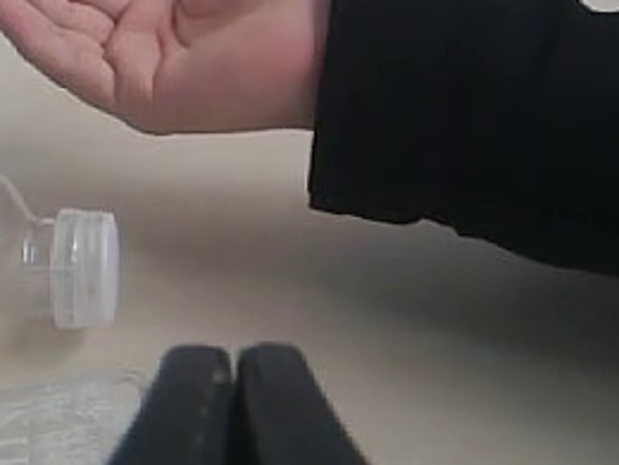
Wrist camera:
**How far is the spot at <251, 120> beyond the spot at <120, 423> as seen from the camera? (in inches)**
3.1 inches

**the spot at <422, 363> further than 7.4 inches from cam
True or false?**
true

**Find the depth of the spot at <410, 373>. (in inches)**
16.4 inches

**depth from camera for the spot at <74, 242>
(in inches)**
15.5 inches

